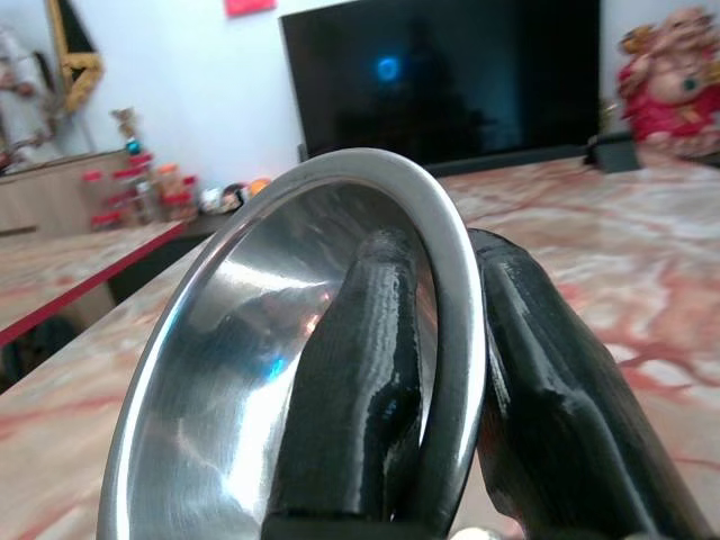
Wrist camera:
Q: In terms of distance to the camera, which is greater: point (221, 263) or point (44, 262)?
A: point (44, 262)
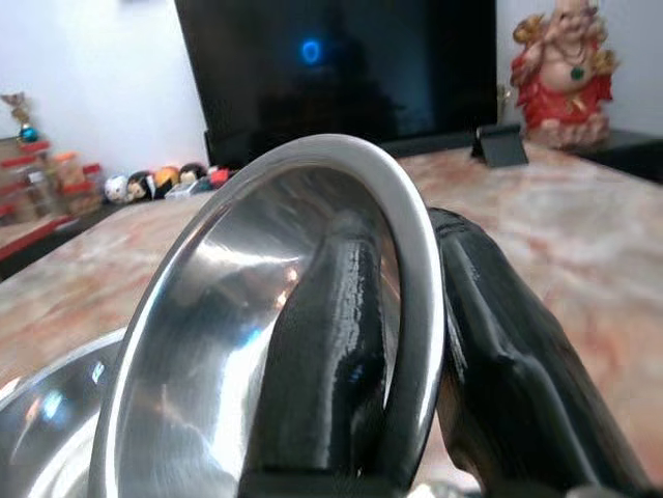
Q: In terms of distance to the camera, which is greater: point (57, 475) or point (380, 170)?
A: point (57, 475)
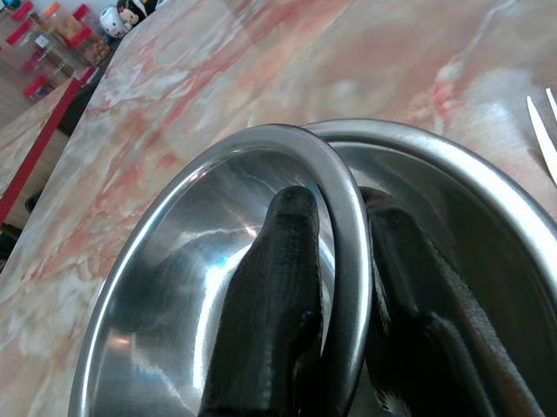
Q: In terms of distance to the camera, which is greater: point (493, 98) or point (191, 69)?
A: point (191, 69)
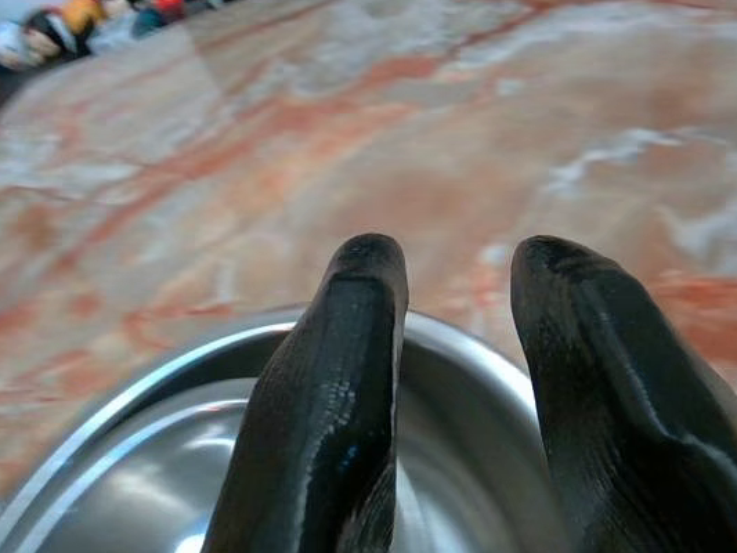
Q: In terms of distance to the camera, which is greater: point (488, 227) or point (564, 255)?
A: point (488, 227)
